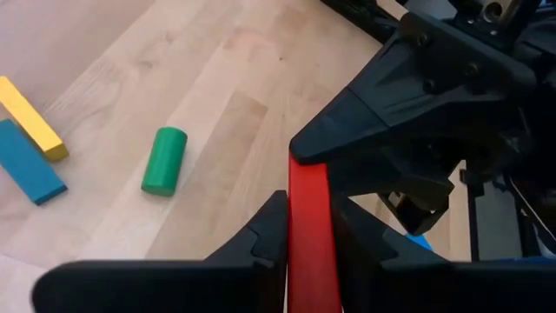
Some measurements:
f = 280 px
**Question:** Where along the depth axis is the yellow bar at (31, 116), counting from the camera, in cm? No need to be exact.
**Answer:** roughly 23cm

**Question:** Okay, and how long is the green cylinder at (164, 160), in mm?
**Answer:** roughly 66mm

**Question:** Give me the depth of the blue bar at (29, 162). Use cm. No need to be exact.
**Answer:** roughly 22cm

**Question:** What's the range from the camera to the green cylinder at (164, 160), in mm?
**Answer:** roughly 260mm

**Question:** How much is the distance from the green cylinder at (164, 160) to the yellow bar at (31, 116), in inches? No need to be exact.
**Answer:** roughly 4in

